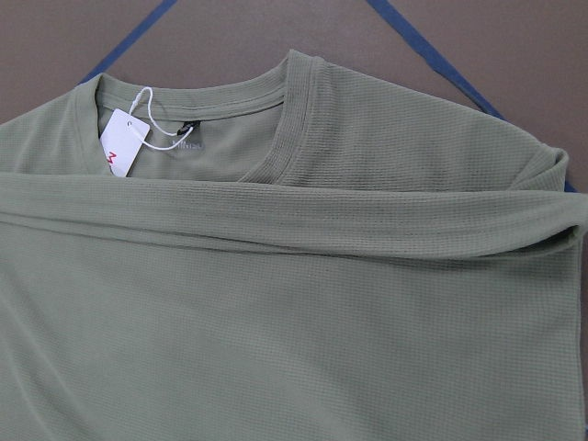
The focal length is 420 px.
camera-to-surface at <436, 274> distance (cm):
26
distance from camera to the surface at <108, 186> (cm):
34
the surface at <75, 243> depth estimate (cm):
34
distance from camera to the surface at <112, 333> (cm):
32
